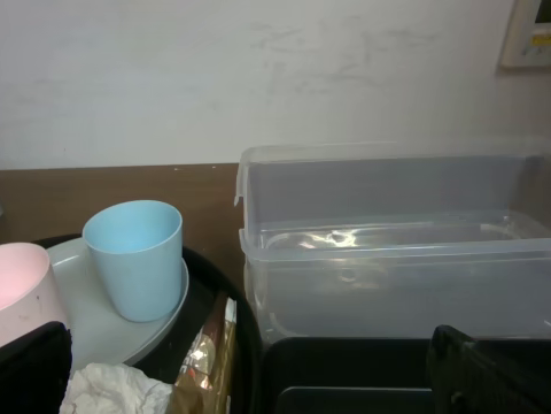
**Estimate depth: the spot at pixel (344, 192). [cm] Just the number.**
41.8

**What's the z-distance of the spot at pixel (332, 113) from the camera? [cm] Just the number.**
59.1

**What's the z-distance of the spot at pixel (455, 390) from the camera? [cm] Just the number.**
8.6

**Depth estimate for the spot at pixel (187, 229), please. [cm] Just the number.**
45.0

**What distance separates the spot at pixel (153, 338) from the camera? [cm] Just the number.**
27.6

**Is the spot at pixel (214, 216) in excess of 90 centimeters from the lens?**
No.

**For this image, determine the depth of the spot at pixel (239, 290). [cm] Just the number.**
32.6

